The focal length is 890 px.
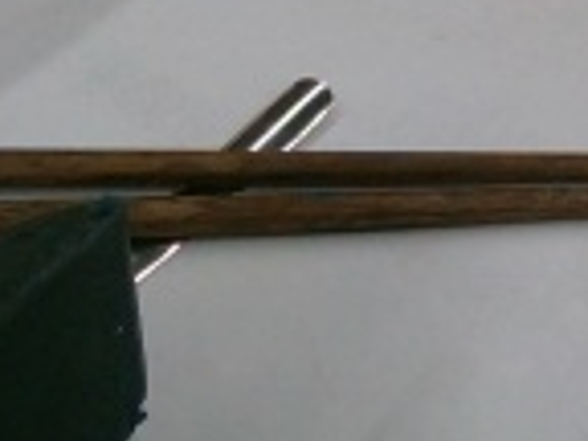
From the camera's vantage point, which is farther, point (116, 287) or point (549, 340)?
point (549, 340)

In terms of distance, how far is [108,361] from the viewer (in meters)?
0.085

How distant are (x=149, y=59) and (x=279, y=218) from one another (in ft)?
0.170

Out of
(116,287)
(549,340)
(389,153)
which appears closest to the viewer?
(116,287)

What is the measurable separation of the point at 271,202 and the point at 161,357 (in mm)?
32

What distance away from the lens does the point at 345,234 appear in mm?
162

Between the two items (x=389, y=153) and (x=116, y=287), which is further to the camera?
(x=389, y=153)

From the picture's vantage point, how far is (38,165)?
16.7cm

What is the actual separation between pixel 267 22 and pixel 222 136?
0.034 metres

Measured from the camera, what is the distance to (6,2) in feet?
0.662

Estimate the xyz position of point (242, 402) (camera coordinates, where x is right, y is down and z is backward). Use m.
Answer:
(-0.007, 0.028, -0.144)

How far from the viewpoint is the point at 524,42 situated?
0.628ft

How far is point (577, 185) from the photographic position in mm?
163

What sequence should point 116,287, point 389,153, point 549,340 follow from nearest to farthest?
point 116,287
point 549,340
point 389,153

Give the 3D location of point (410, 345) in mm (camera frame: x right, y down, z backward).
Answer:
(20, 21, -148)

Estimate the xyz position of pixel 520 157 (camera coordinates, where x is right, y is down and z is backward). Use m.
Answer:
(0.044, -0.012, -0.166)

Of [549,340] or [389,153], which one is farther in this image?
[389,153]

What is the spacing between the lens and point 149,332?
0.152 m

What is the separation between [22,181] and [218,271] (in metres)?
0.038

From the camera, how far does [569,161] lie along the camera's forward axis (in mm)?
165

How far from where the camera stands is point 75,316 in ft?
0.262

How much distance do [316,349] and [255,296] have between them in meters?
0.015

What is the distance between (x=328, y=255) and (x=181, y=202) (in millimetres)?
27
